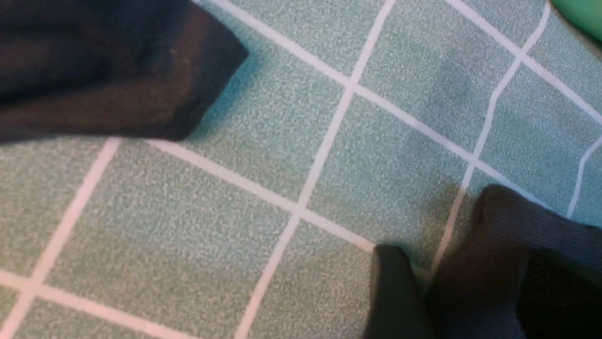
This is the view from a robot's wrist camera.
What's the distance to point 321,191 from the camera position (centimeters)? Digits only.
11.5
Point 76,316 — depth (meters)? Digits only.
0.092
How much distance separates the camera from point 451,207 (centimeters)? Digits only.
13.2
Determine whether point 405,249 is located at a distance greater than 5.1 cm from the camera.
yes
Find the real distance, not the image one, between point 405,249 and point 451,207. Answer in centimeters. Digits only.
2.1
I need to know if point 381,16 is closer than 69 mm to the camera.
no
